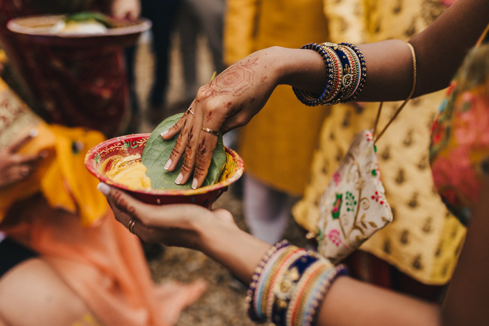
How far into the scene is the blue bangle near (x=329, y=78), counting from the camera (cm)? Roughly 48cm.
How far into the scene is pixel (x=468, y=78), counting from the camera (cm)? Roughly 36cm.
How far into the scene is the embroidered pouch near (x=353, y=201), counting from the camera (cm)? Roughly 50cm.
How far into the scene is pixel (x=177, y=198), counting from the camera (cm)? Roughly 40cm.
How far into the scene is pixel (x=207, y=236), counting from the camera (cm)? Roughly 39cm.
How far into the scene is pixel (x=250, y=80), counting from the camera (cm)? Roughly 43cm.
